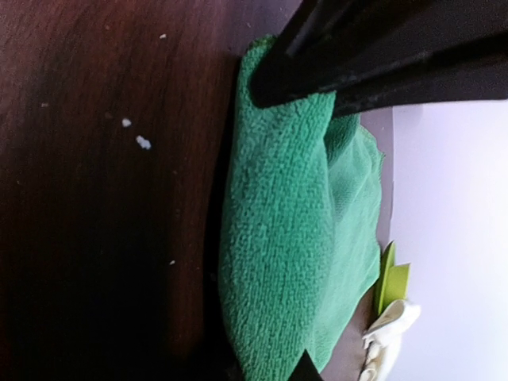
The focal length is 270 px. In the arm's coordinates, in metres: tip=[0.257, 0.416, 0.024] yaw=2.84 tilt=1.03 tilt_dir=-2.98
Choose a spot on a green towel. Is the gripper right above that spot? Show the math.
Green towel: pixel (298, 263)
Going straight down, the gripper lands at: (236, 324)
Error right in the picture ≈ -0.015 m, ignoring height (the point only appears right of the landing spot because of the viewpoint)
Error up in the picture ≈ 0.035 m
Picture right, in the arm's axes = (cos(yaw), sin(yaw)) = (cos(2.84), sin(2.84)) = (-0.955, 0.297)
Picture up, in the arm's axes = (-sin(yaw), cos(yaw)) = (-0.297, -0.955)
Move = error right × picture right + error up × picture up = -0.015 × (-0.955, 0.297) + 0.035 × (-0.297, -0.955) = (0.004, -0.038) m
Target = tip + move = (0.257, 0.416) + (0.004, -0.038) = (0.261, 0.378) m
Distance to move = √(0.004² + (-0.038)²) = 0.038 m
Lined up (within 0.02 m)? 0.038 ≥ 0.02, so no
